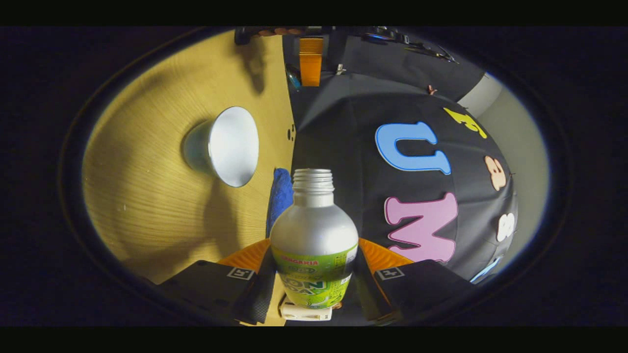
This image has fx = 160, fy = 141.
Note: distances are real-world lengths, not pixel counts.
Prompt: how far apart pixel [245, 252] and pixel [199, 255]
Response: 5.5 cm

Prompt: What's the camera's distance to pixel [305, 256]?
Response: 8.6 cm

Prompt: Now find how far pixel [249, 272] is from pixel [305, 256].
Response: 3.8 cm

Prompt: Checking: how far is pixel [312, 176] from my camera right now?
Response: 10.2 cm

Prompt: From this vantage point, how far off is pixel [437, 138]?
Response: 48.3 cm

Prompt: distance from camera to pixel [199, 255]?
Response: 10.1 cm

